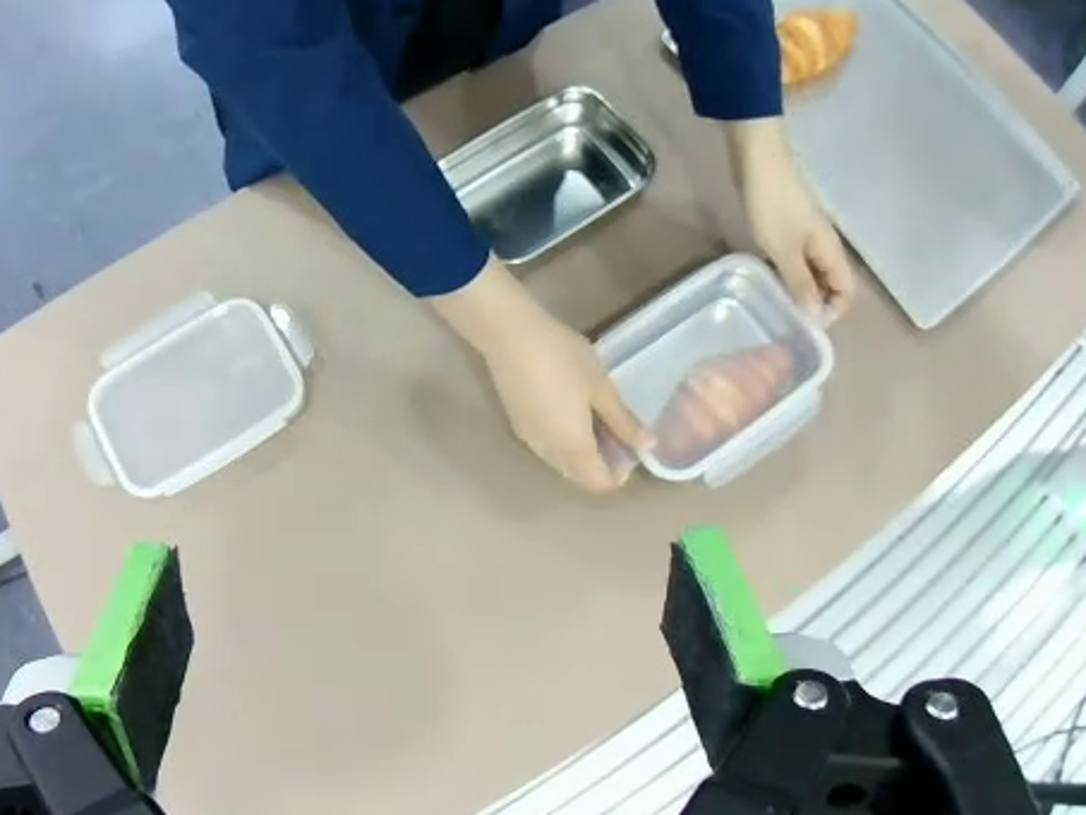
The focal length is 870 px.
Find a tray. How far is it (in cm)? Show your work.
Position in the image: (543, 173)
Opposite edges: (518, 113), (584, 224)
Apparent size = √((584 − 518)² + (224 − 113)²) = 129 px
True size ≈ 12.0 cm
Distance from the camera = focal length × true size ÷ apparent size = 870 × 12.0 ÷ 129 = 80.9 cm
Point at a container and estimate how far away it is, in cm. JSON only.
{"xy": [207, 382], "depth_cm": 75.6}
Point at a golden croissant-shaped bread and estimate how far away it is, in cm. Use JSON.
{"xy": [816, 39], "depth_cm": 80.4}
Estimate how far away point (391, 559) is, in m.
0.69
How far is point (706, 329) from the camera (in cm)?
74.1
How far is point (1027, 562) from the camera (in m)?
0.75
